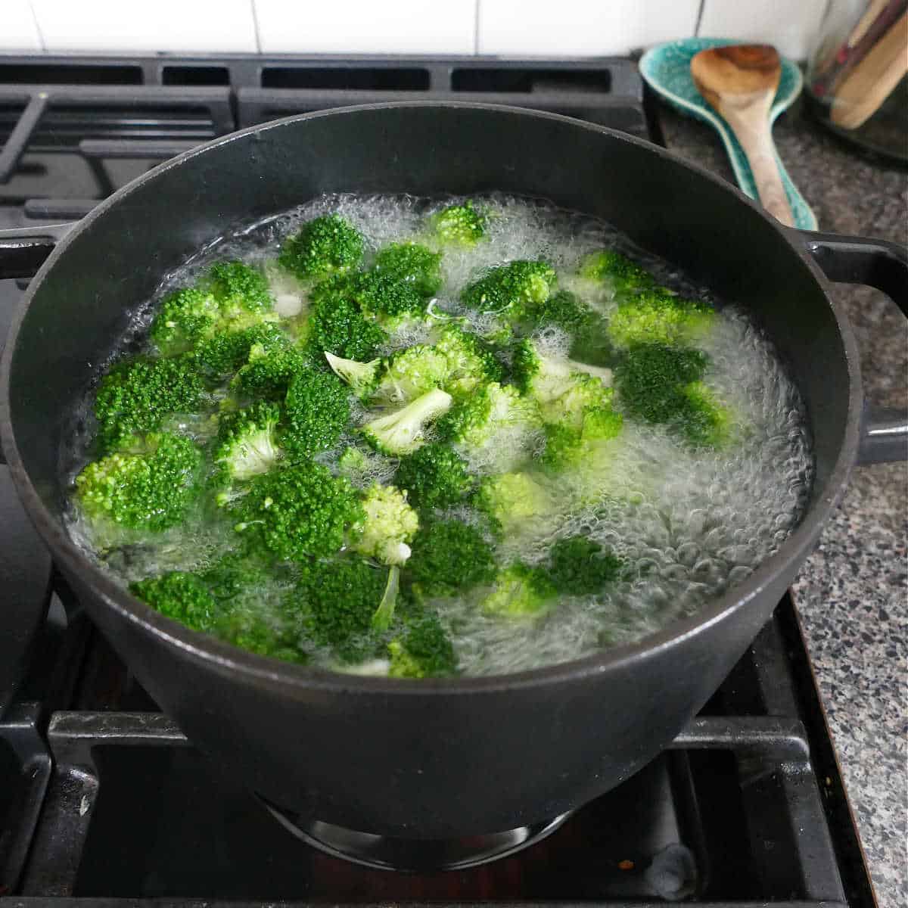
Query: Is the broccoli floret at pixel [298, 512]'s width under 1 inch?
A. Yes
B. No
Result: B
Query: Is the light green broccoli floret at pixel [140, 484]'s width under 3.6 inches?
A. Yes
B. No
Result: A
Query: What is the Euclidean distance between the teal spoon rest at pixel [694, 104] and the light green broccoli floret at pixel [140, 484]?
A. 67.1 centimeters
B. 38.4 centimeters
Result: B
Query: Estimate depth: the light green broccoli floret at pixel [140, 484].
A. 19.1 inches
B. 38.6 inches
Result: A
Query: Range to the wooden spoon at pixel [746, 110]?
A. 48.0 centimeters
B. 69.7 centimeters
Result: B
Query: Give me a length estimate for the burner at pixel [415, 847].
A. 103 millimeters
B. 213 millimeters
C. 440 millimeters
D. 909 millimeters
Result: A
